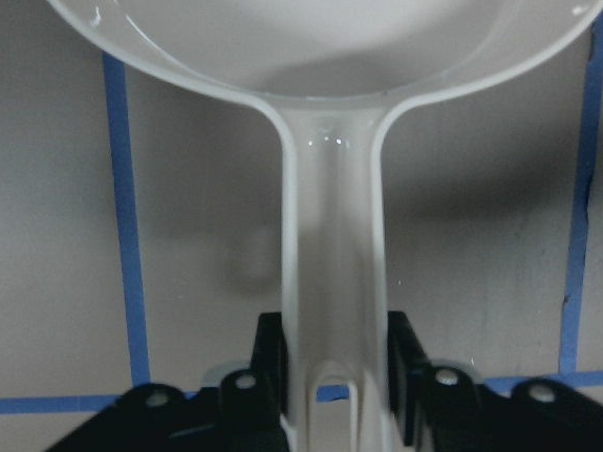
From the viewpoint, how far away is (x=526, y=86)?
24.5 cm

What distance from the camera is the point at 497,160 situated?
25.1 cm

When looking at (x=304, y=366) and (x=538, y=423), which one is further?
(x=304, y=366)

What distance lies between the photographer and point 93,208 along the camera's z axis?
0.803 feet

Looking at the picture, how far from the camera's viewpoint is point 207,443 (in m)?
0.102

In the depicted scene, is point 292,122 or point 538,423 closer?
point 538,423

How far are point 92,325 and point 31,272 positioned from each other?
4.1 centimetres

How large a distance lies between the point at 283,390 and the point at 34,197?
17.3cm

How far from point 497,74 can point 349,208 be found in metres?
0.065

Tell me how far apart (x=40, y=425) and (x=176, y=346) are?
0.287ft

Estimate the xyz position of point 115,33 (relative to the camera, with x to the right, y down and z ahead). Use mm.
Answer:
(-65, -68, 171)

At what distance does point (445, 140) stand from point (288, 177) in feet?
0.415

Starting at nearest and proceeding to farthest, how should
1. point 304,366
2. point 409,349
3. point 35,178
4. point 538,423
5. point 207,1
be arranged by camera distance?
point 538,423
point 409,349
point 304,366
point 207,1
point 35,178

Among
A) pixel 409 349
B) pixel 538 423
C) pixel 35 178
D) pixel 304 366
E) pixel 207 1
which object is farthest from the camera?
pixel 35 178

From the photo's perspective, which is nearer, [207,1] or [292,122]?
[292,122]

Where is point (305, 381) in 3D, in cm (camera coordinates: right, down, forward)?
(0.1, 4.7, 15.0)

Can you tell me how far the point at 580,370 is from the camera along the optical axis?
27.9 cm

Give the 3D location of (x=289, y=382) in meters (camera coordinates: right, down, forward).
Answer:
(-0.003, 0.046, 0.146)

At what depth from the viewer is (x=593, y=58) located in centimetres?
24.3

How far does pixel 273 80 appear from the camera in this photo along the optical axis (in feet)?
0.684

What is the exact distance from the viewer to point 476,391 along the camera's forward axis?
0.107 meters

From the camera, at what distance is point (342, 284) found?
0.505 ft

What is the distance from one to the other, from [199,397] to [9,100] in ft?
0.636
